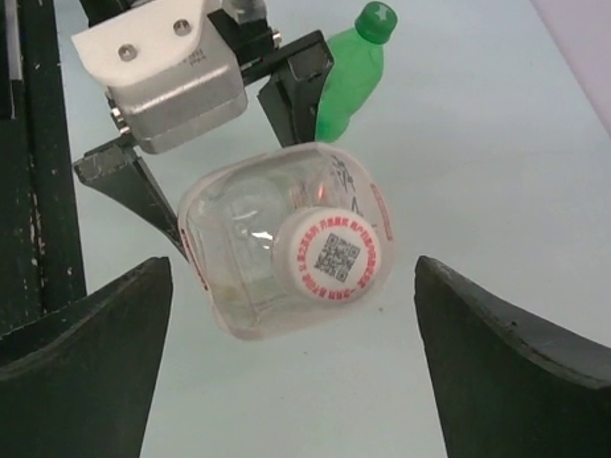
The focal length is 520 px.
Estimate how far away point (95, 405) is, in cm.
9.4
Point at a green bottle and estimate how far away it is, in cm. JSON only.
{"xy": [356, 74], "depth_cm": 44.7}
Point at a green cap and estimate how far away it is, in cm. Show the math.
Location: (376, 24)
Edge pixels: (366, 40), (386, 4)
Apparent size = sqrt((386 - 366)^2 + (40 - 4)^2) = 41 px
True size ≈ 3.2 cm
Depth = focal length * true size / apparent size = 520 * 3.2 / 41 = 40.6 cm
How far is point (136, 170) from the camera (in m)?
0.24
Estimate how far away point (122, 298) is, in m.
0.11
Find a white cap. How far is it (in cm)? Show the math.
Location: (325, 256)
Edge pixels: (276, 242), (380, 268)
Apparent size = sqrt((380 - 276)^2 + (268 - 242)^2) = 107 px
True size ≈ 3.3 cm
Depth = focal length * true size / apparent size = 520 * 3.3 / 107 = 16.0 cm
